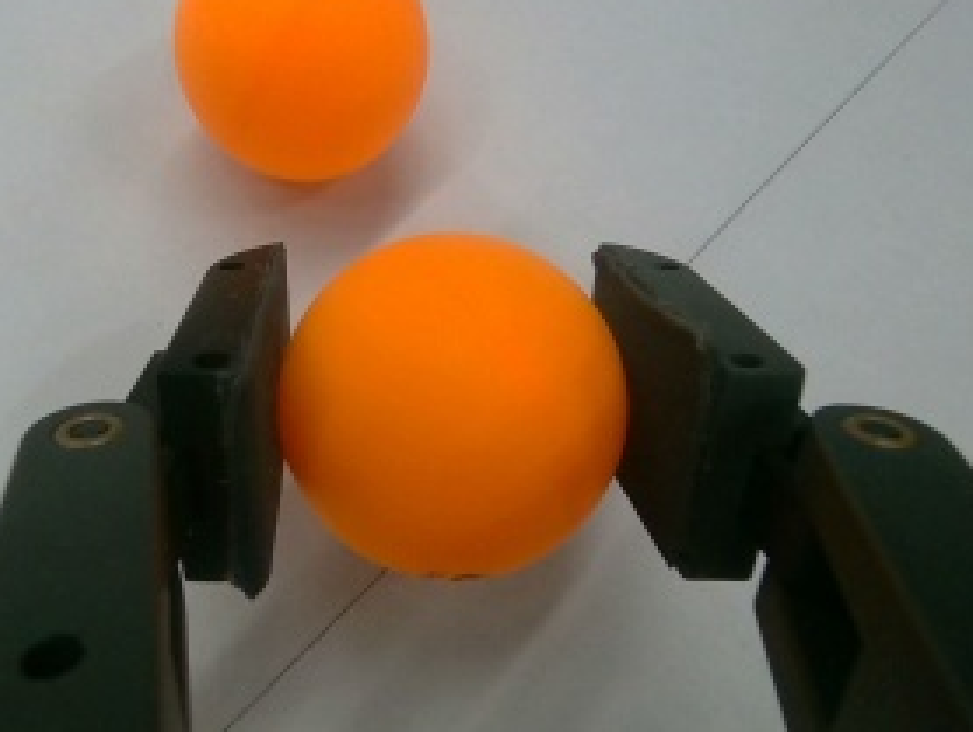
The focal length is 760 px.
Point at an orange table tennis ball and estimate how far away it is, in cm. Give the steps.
Location: (302, 33)
Edges: (180, 68), (425, 68)
Apparent size = 425 − 180 = 245 px
Physical size ≈ 3.7 cm
Distance from the camera = focal length × physical size / apparent size = 760 × 3.7 / 245 = 11.5 cm
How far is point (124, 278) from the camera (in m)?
0.127
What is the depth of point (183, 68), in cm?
11.6
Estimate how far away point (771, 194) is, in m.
0.143
